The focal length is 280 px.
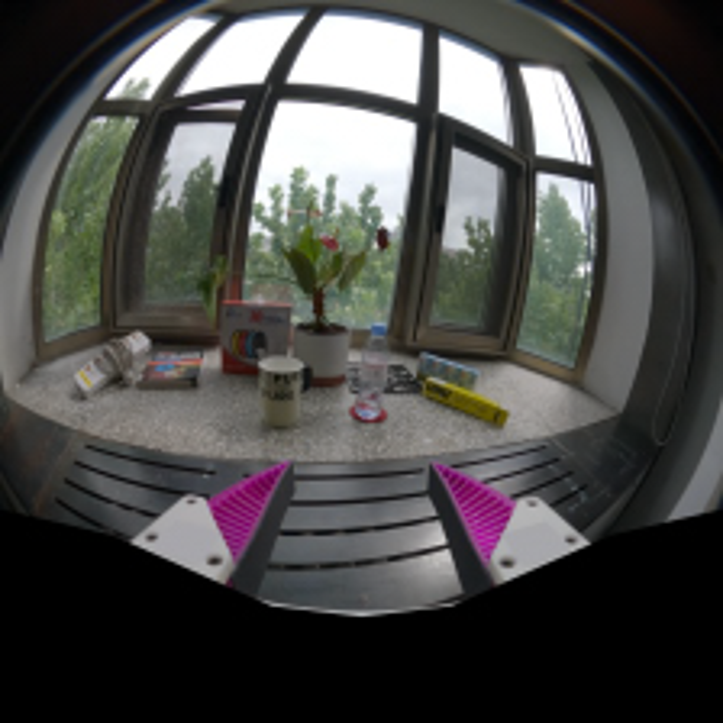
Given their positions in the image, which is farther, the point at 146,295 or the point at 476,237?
the point at 476,237

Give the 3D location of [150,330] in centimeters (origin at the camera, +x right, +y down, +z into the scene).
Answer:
(-85.3, -11.9, 89.3)

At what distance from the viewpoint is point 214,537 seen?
0.071 m

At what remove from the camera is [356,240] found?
1081mm

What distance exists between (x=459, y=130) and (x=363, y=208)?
605 mm

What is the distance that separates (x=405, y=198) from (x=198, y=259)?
89.4cm

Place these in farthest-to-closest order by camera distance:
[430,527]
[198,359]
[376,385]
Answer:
[198,359] > [376,385] > [430,527]

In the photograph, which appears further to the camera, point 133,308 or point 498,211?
point 498,211

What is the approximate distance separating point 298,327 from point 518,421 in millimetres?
697

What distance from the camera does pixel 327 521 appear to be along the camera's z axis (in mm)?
354

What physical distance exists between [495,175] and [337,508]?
4.882ft

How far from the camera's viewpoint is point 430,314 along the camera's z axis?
113.5 centimetres

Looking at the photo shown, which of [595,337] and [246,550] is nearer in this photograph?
[246,550]

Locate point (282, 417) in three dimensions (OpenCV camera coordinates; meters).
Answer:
(-0.163, 0.117, 0.555)

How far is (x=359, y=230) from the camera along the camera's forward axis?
107.0cm

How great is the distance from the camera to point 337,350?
2.522 feet

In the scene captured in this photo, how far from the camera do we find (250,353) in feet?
2.556

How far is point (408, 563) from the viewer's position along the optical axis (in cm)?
29.5

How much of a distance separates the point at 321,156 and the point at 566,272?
1.265m

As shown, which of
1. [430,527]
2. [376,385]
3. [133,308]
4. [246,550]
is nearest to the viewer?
[246,550]

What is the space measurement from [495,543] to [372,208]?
1.194 metres

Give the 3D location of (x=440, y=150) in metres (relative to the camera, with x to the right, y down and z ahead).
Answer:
(0.326, -0.871, 0.890)

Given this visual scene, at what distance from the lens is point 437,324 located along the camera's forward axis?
1253 mm
